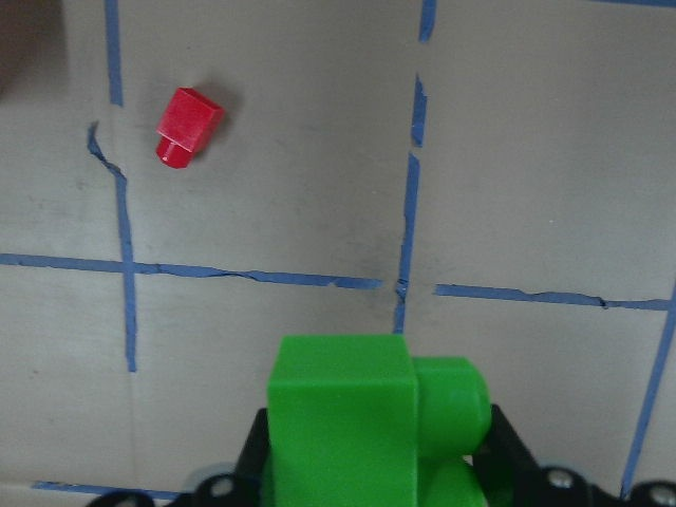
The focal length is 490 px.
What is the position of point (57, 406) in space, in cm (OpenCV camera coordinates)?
(-26.9, 14.5, 46.5)

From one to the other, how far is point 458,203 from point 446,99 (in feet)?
0.271

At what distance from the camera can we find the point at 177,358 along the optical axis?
0.449m

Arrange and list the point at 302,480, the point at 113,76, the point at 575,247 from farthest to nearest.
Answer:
the point at 575,247 > the point at 113,76 > the point at 302,480

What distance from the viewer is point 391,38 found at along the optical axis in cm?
36.9

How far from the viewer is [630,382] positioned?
44.7 centimetres

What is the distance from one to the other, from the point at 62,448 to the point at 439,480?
473 millimetres

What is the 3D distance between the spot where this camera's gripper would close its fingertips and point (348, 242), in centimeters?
26.3

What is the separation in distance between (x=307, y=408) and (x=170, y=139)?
29.2 cm

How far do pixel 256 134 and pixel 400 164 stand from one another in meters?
0.118

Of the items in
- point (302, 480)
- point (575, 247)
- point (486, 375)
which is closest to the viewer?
point (302, 480)

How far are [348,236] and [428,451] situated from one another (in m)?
0.289

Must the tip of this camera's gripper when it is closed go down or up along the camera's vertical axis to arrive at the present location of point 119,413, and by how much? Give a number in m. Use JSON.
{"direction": "down", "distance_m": 0.095}

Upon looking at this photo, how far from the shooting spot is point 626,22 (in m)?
0.363

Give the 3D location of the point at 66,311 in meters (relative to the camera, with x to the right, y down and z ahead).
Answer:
(-0.244, 0.051, 0.437)

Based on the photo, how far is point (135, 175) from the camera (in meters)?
0.402

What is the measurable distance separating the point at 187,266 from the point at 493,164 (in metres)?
0.269

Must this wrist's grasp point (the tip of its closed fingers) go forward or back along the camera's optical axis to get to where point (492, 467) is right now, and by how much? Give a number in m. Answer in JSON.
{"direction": "back", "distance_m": 0.027}

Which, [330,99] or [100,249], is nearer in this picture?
[330,99]

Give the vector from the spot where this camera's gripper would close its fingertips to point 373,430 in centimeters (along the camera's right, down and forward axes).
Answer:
(-0.3, -1.3, -3.5)

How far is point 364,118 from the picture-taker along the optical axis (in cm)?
38.6

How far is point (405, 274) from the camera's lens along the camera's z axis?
16.60 inches

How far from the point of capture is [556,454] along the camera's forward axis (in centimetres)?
47.0

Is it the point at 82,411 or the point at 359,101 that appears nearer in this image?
the point at 359,101

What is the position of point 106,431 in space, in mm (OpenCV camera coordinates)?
(-226, 172, 472)

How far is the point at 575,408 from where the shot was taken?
1.495 ft

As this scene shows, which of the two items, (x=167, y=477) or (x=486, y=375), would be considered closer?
(x=486, y=375)
